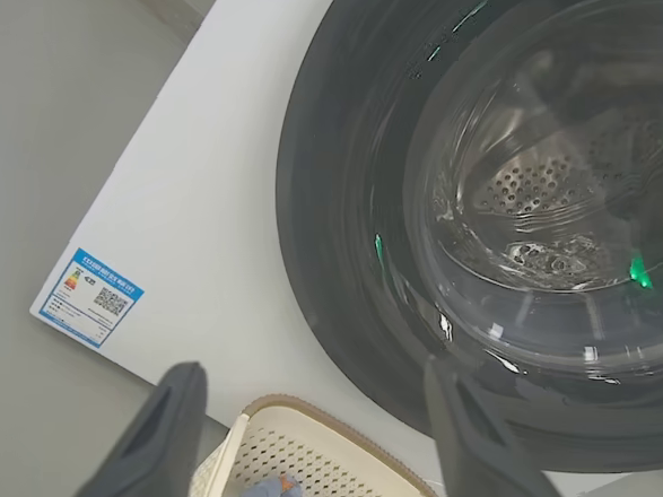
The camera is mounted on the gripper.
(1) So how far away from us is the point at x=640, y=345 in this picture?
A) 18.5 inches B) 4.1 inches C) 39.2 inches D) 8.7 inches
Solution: A
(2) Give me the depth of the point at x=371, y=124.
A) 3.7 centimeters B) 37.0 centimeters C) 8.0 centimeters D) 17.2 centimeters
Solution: B
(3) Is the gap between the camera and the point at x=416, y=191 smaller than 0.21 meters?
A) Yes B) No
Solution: B
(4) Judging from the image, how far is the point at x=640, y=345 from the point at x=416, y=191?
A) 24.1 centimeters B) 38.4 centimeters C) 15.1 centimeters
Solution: A
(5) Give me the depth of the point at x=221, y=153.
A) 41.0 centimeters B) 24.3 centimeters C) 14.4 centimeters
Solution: A
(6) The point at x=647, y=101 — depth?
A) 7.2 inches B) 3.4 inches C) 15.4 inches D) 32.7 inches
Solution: C
